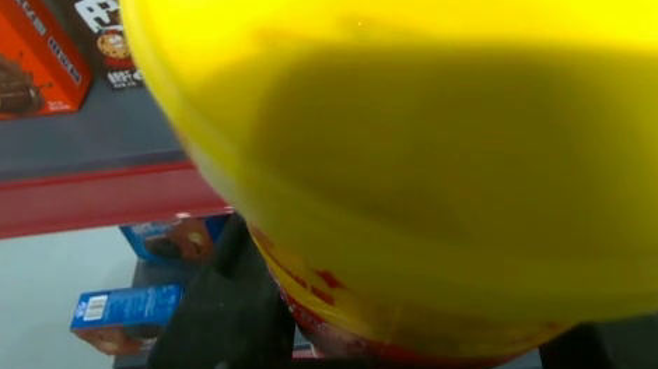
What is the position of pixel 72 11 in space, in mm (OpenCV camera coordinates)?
(-158, -107, 298)

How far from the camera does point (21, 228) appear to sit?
0.32 metres

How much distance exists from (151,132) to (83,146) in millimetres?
44

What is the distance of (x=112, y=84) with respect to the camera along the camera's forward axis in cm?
34.4

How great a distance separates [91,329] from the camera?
60.4 cm

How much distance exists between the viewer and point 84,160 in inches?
12.22

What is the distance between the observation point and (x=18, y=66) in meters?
0.31

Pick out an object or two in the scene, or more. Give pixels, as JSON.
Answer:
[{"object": "yellow lid", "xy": [483, 90]}]

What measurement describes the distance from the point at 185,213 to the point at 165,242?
1.254 feet

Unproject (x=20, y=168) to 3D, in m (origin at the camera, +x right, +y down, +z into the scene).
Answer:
(-0.194, -0.011, 0.312)

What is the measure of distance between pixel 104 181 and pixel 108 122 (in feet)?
0.16

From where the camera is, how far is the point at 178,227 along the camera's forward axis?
641 millimetres

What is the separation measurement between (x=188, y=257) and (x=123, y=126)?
1.326 ft

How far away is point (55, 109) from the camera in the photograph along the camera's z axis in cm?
33.6

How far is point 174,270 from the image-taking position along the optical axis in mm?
701
